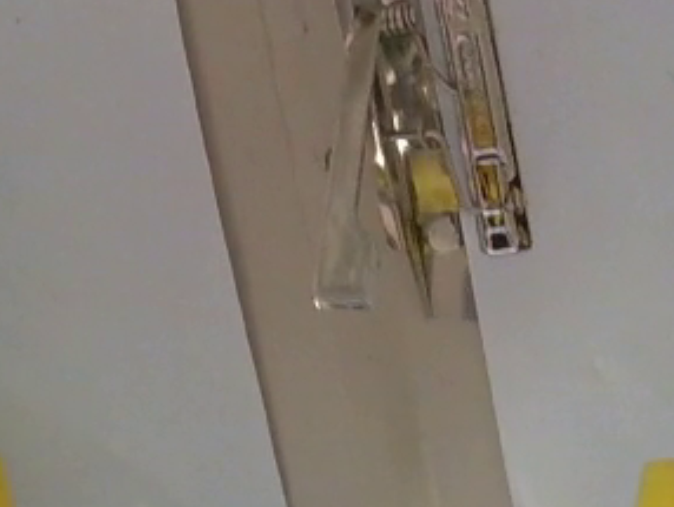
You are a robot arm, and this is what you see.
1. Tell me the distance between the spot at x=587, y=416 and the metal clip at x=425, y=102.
Best guess: 7.7cm.
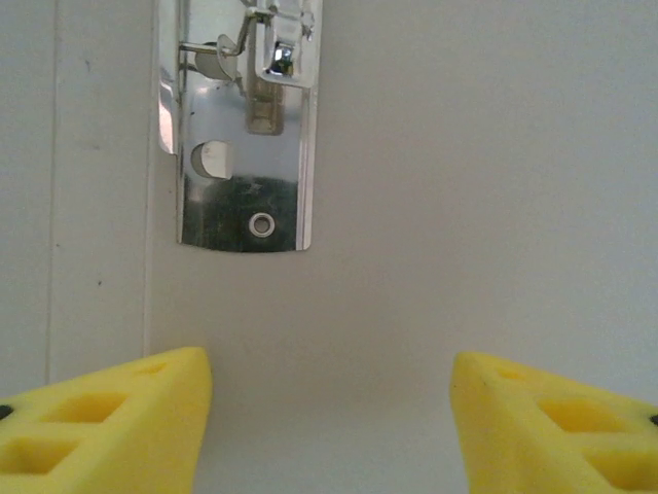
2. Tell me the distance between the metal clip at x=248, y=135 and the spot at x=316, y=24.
Best guess: 3.2cm.
